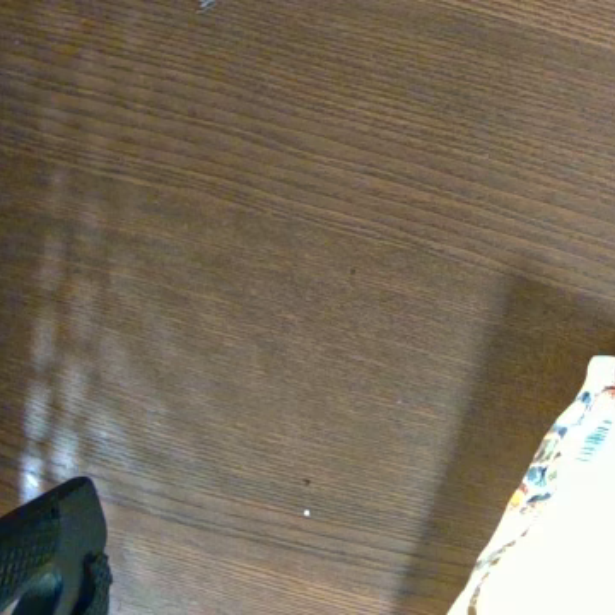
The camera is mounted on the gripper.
- can u tell if the barcode at [593, 441] is left or right of gripper
Tell me briefly.
- Right, I think.
- Given the gripper's current pointing direction, how far ahead of the fingertips is the barcode at [593, 441]? Tell me briefly.
- About 12.4 centimetres along the axis.
